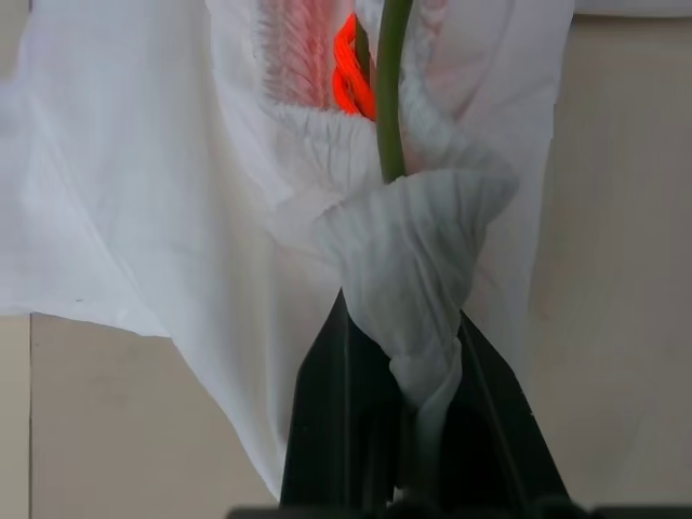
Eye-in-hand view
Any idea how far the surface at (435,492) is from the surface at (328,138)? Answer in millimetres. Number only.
62
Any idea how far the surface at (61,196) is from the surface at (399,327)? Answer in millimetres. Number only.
139
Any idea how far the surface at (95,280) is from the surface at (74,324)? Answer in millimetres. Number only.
32
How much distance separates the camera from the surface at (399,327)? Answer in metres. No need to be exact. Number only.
0.06
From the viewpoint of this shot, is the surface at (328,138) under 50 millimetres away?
No.
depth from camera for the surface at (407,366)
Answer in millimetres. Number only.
60
